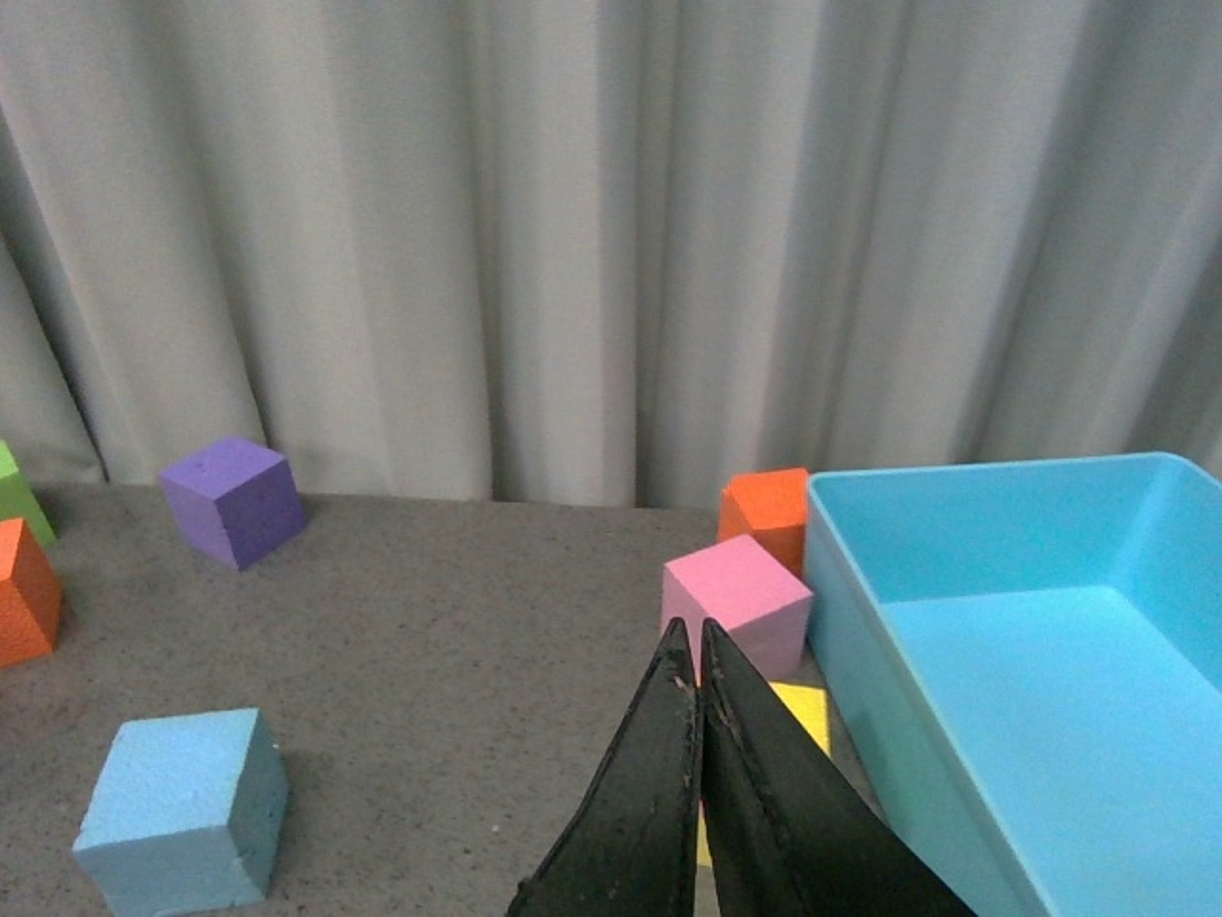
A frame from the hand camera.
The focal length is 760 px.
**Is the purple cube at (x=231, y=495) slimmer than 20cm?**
yes

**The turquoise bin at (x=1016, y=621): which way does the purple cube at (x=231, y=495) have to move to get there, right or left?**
right

